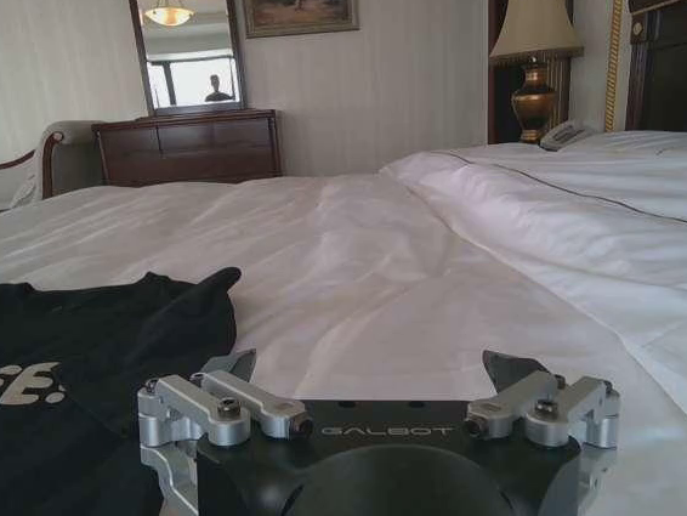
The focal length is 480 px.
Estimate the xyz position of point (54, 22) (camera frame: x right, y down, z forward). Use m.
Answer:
(-1.996, -1.628, 3.235)

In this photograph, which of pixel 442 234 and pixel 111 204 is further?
pixel 111 204

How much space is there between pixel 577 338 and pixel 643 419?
0.106m

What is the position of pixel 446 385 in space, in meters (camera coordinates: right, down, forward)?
(0.079, 0.098, 0.368)

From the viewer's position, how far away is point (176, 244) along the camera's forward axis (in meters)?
0.828

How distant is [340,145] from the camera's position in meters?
3.602

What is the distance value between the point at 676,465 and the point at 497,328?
17.4cm

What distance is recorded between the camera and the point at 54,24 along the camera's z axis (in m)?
3.241

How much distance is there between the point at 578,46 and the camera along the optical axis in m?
2.119

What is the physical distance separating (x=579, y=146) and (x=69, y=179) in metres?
2.894

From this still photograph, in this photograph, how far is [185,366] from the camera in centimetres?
41.6

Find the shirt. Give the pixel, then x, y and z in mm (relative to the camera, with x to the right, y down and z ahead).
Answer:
[75, 357], at (-250, 93, 444)

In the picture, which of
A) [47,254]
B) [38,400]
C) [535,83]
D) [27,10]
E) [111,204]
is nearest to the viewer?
[38,400]

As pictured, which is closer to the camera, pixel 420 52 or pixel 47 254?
pixel 47 254

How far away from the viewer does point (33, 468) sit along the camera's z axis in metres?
0.318

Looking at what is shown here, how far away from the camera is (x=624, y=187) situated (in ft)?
2.165

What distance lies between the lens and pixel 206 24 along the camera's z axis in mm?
3267

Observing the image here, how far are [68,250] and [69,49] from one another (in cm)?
322.1
